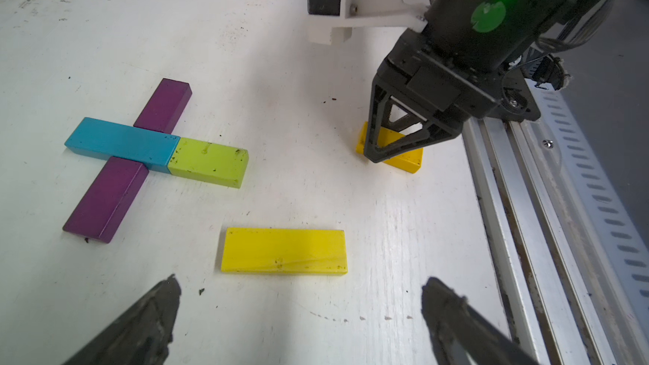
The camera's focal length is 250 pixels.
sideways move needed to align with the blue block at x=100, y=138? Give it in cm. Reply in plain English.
Close to 17.2 cm to the left.

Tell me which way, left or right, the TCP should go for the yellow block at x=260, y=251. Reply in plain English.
Left, that's it.

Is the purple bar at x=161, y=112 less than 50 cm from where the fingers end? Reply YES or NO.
YES

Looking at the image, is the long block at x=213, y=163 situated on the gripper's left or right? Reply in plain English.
The answer is left.

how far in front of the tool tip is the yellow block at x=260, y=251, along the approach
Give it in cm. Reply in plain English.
About 6.8 cm.

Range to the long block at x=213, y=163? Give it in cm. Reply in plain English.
The camera is 21.1 cm from the long block at x=213, y=163.

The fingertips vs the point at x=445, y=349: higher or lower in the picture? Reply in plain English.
The fingertips are higher in the picture.

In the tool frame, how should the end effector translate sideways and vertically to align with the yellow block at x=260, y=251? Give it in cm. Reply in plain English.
To center the yellow block at x=260, y=251 on the tool axis, the gripper moves 2.8 cm to the left and 5.5 cm down.

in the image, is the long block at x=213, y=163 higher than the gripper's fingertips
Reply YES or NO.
YES.

